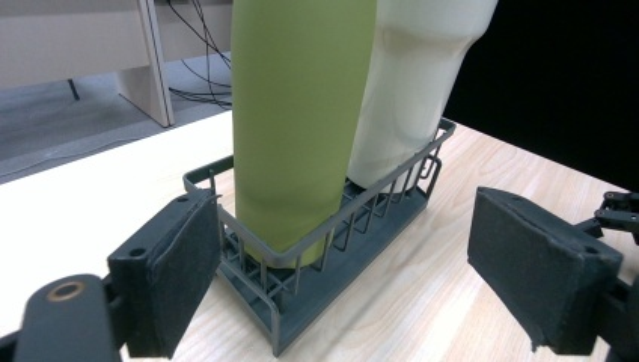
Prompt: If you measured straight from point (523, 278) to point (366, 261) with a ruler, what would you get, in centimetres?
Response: 21.3 centimetres

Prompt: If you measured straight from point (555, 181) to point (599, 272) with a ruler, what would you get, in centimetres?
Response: 46.7 centimetres

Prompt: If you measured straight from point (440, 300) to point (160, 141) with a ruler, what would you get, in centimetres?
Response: 37.8 centimetres

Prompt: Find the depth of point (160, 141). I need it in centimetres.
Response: 42.6 centimetres

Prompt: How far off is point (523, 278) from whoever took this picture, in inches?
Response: 3.0 inches

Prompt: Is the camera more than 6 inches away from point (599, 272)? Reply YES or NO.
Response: NO

